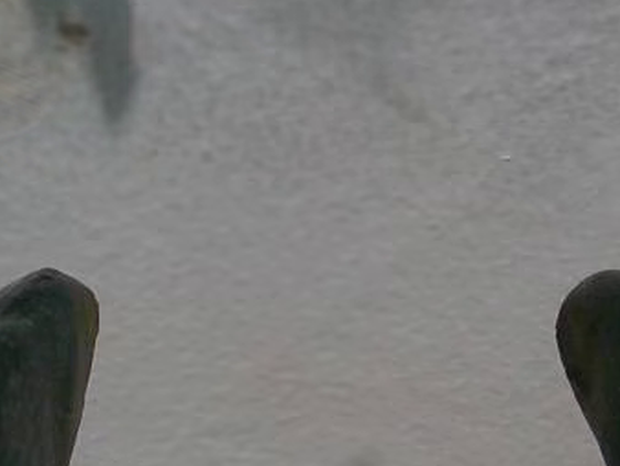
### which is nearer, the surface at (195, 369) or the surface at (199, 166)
the surface at (199, 166)

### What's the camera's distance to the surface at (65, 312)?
9.0 cm

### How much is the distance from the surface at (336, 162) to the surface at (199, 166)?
2.5 cm

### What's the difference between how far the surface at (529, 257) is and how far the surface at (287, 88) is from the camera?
2.6 cm

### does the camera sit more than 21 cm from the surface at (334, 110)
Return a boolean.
false

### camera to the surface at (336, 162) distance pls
13.5 cm

